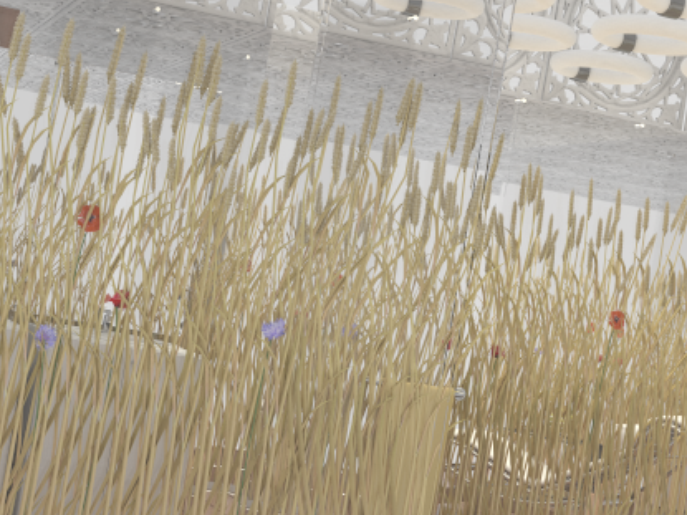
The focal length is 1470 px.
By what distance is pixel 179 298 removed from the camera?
378 cm

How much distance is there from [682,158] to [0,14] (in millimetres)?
3045

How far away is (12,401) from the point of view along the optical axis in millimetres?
3634

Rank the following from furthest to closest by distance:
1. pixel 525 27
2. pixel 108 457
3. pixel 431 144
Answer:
1. pixel 525 27
2. pixel 431 144
3. pixel 108 457

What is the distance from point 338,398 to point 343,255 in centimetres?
38

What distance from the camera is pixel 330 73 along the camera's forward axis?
3.91 meters

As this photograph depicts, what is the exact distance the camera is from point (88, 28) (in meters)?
3.68

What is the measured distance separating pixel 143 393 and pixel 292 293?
0.48 metres

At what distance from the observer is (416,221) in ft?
13.2

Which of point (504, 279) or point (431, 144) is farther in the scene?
point (504, 279)

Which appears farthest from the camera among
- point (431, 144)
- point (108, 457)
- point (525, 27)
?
point (525, 27)

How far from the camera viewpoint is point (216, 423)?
12.6 feet

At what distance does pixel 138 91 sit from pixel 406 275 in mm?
884

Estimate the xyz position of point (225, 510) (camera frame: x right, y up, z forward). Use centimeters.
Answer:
(-31, -67, 385)

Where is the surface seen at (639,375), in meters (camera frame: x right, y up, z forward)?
(1.11, -0.45, 5.72)

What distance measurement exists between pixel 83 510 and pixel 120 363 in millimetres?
388

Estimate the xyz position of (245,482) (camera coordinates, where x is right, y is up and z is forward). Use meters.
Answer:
(-0.26, -0.59, 3.86)

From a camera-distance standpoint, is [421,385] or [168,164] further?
[421,385]

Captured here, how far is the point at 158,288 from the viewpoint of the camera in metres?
3.76

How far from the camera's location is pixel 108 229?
3.71 meters

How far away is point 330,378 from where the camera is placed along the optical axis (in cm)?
394

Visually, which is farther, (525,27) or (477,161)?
(525,27)

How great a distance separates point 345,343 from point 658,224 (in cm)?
216
